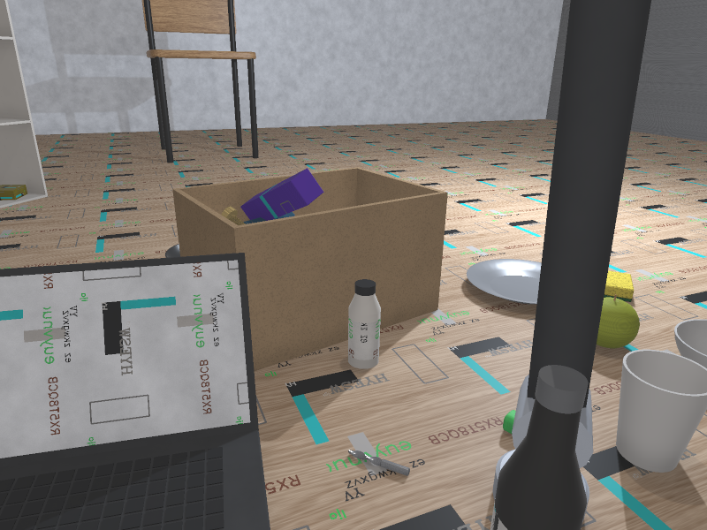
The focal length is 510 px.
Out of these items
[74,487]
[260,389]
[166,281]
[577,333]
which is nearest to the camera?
[577,333]

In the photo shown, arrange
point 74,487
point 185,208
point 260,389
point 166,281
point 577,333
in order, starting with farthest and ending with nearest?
point 185,208, point 260,389, point 166,281, point 74,487, point 577,333

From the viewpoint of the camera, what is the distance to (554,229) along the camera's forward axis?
0.413 m

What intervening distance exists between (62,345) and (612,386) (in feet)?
2.338

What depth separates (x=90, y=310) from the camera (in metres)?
0.580

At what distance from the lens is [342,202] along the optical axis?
1.050 m

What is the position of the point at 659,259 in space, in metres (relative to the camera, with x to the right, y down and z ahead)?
(0.724, -0.014, 1.208)

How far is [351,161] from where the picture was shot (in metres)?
2.359

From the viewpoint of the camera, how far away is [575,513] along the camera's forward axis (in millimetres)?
342

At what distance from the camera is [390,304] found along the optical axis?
2.830 ft

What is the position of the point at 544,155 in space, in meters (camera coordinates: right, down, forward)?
(0.968, -0.552, 2.587)

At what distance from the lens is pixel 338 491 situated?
53.7 centimetres

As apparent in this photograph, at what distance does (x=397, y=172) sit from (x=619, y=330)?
4.755ft

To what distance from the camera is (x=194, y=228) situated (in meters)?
0.793

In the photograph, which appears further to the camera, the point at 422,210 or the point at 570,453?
the point at 422,210

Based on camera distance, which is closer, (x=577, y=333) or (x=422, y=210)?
(x=577, y=333)

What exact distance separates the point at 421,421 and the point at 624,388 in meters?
0.237

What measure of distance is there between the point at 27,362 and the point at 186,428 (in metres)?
0.187

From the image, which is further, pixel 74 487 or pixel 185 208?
pixel 185 208

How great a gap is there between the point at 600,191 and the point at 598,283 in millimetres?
77

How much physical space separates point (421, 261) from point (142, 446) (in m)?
0.509

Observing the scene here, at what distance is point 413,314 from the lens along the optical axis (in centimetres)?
90.4

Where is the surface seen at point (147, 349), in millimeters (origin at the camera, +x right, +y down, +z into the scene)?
(-238, 97, 589)
